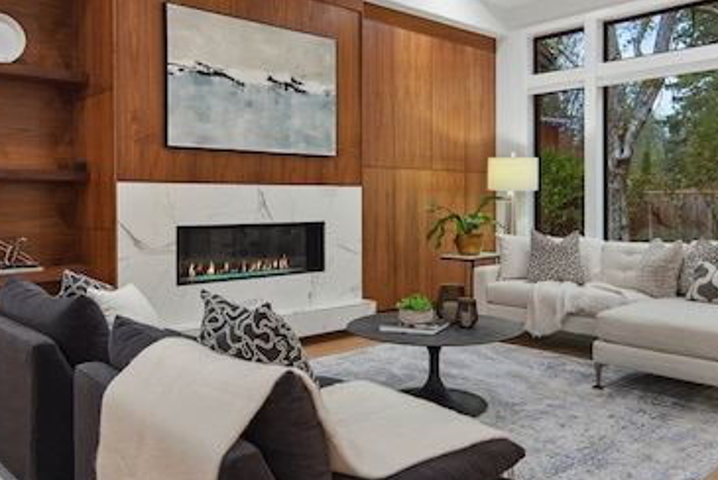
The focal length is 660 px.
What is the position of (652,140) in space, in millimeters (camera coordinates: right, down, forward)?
(2775, -940, 6156)

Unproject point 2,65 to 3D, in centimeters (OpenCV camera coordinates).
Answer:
(-230, -113, 438)

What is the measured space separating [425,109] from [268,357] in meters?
5.07

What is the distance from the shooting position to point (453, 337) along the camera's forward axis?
11.2 feet

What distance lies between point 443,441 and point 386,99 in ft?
15.3

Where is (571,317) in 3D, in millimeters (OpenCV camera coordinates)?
(1550, 564, 4781)

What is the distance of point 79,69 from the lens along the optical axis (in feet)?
15.8

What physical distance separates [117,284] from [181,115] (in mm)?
1249

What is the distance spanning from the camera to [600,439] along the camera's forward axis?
3.19 meters

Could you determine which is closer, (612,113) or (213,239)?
(213,239)

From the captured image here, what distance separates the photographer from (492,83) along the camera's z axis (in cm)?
730

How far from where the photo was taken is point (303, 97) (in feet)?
17.7

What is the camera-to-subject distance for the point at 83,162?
15.6ft

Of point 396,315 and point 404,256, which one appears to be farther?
point 404,256

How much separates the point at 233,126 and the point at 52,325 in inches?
106

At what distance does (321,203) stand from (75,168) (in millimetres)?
1877

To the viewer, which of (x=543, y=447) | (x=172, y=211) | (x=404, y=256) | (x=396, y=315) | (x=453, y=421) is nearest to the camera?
(x=453, y=421)

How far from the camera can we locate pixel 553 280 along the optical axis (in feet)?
16.8

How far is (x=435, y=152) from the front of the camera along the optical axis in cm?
670

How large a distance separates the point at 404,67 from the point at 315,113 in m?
1.36

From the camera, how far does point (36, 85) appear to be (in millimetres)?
4794

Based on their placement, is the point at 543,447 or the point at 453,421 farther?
the point at 543,447

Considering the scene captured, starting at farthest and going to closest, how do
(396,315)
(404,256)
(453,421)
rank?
(404,256) → (396,315) → (453,421)
